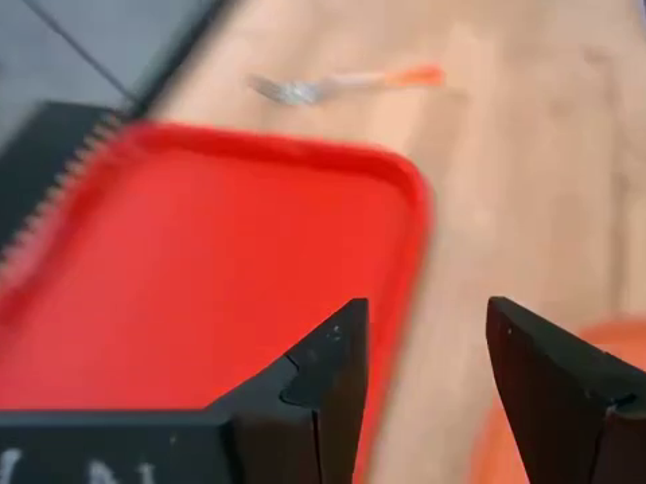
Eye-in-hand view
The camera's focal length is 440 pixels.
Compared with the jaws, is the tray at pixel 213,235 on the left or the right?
Left, judging by the image.
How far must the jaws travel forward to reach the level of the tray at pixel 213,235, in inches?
11.5 inches along the approach axis.
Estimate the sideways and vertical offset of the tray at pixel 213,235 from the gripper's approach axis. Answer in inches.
Go 6.9 inches left and 3.0 inches down.
